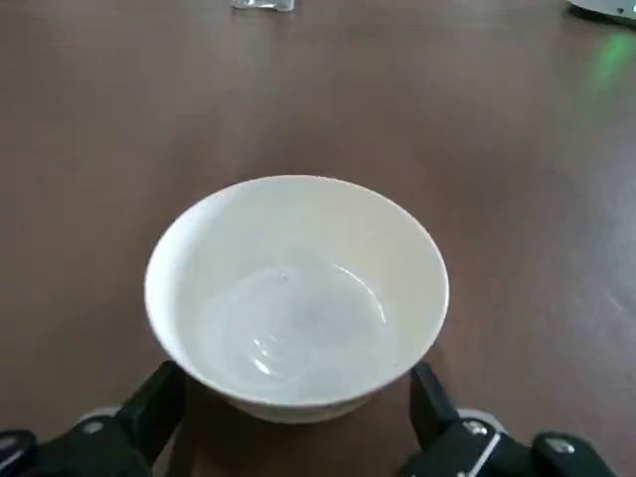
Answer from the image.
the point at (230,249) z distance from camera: 189 millimetres
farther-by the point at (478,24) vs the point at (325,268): 370 millimetres
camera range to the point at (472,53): 483 millimetres
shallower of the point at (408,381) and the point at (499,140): The point at (408,381)
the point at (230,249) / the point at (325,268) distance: 50 millimetres
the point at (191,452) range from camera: 148 millimetres
